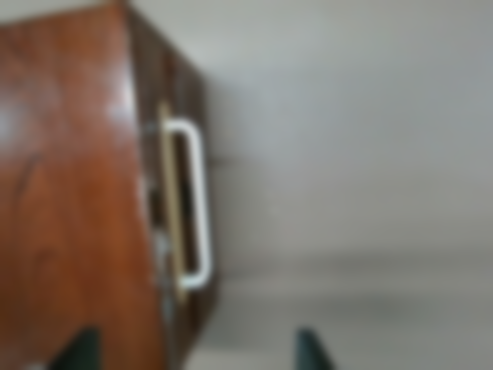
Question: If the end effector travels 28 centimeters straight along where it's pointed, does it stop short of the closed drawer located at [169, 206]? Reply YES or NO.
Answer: NO.

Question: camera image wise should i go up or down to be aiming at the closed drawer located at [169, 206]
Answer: Up.

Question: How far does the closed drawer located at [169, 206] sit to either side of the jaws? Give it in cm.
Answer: Left by 4.0 centimeters.

